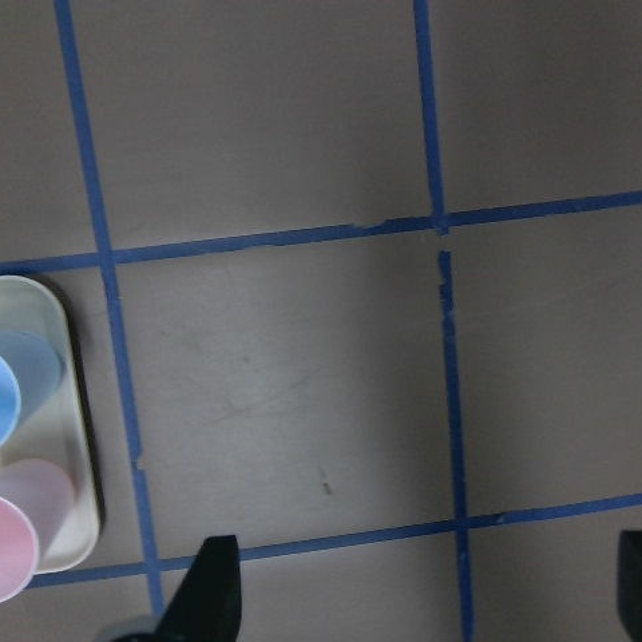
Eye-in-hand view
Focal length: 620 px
which way to nudge the arm for the cup at pixel (6,518), left or right
Answer in a sentence. To bring the tool in line with the cup at pixel (6,518), nudge it left.
Compute the distance along the gripper's forward axis from the finger tips to the cup at pixel (6,518). Answer in a sentence. The approach depth from the fingertips to the cup at pixel (6,518) is about 24.1cm.
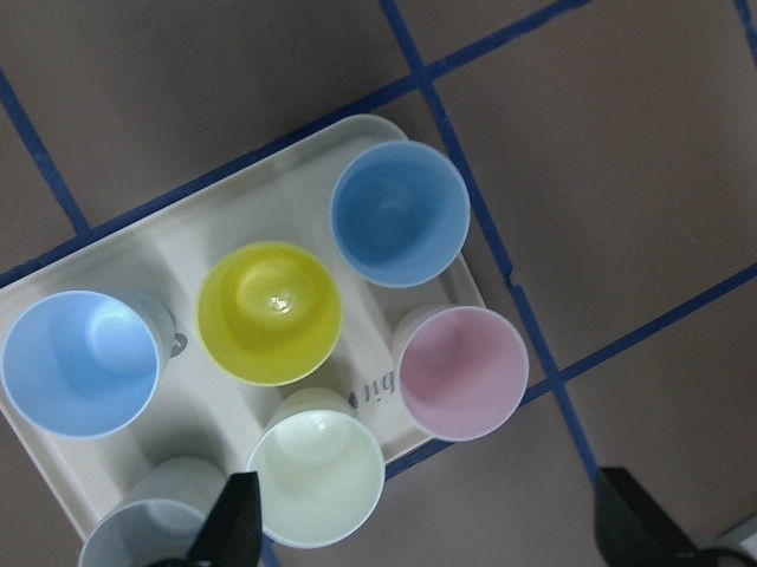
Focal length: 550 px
which way to nudge the arm for the yellow cup, left or right
Answer in a sentence. To bring the tool in line with the yellow cup, nudge it left.
Compute the distance along the gripper's forward axis from the finger tips to the yellow cup. Answer in a sentence. The approach depth from the fingertips to the yellow cup is about 19.7cm.
